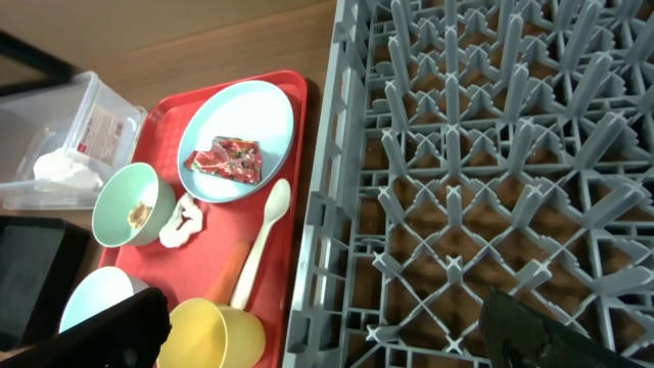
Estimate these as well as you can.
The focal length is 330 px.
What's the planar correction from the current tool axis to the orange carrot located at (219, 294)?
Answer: Left by 4.6 inches and down by 7.6 inches
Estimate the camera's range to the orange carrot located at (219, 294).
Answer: 14.3 inches
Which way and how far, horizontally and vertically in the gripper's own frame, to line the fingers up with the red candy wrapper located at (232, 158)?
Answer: Left by 4.7 inches and down by 3.1 inches
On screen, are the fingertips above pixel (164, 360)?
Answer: Yes
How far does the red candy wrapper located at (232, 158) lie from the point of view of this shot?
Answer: 16.8 inches
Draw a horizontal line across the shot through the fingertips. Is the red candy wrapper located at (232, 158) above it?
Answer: Yes
